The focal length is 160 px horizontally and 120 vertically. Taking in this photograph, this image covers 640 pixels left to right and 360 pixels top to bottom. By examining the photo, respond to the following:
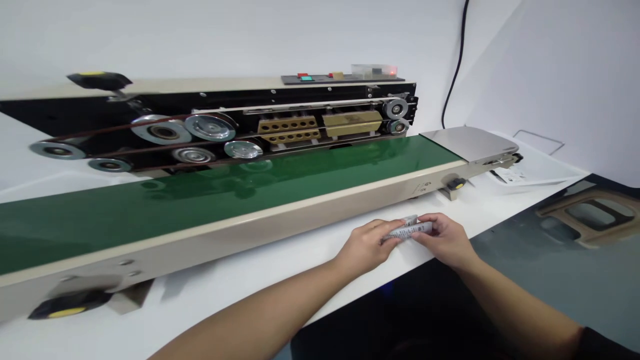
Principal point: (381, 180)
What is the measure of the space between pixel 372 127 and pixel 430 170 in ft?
0.562

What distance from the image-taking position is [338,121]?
0.940 feet

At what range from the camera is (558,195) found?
1.488 meters

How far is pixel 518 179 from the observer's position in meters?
0.433

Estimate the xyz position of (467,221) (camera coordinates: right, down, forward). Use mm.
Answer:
(185, 119, 344)

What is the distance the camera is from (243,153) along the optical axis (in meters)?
0.266

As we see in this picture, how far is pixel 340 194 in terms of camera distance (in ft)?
0.707

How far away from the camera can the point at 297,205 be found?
195 millimetres

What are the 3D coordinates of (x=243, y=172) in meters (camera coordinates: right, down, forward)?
(-0.257, -0.020, 0.295)

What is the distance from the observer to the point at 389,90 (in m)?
0.320

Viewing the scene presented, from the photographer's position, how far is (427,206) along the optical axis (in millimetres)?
370

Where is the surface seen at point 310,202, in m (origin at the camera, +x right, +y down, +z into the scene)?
(-0.090, 0.036, 0.201)

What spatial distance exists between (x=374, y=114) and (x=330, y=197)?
0.222 meters

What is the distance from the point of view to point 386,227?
0.785 ft

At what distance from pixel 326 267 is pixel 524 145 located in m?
0.722

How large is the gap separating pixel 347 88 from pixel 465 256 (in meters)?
0.412
